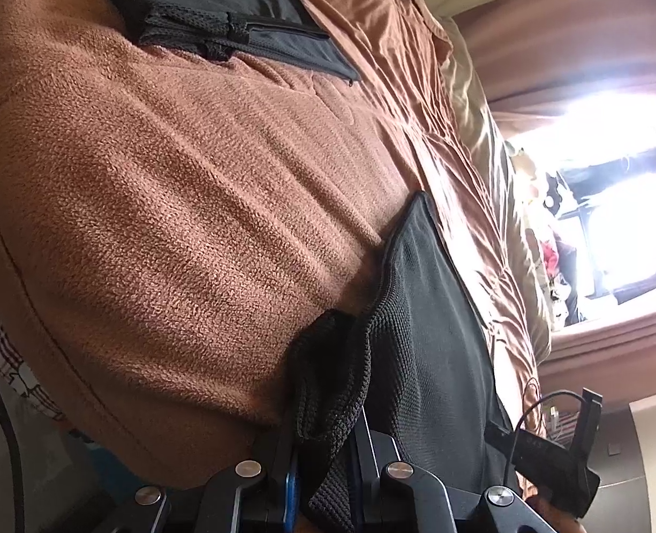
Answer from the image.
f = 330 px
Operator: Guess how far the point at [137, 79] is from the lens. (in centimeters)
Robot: Looks like 9.5 cm.
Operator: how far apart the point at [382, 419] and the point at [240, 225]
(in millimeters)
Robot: About 103 mm apart.
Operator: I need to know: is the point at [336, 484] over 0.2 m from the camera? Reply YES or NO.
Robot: NO
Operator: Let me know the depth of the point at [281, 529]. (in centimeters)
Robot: It's about 5.6 cm away.
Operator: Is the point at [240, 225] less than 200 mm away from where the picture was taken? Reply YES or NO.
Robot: YES
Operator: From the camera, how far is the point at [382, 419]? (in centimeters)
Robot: 13.5 cm from the camera.
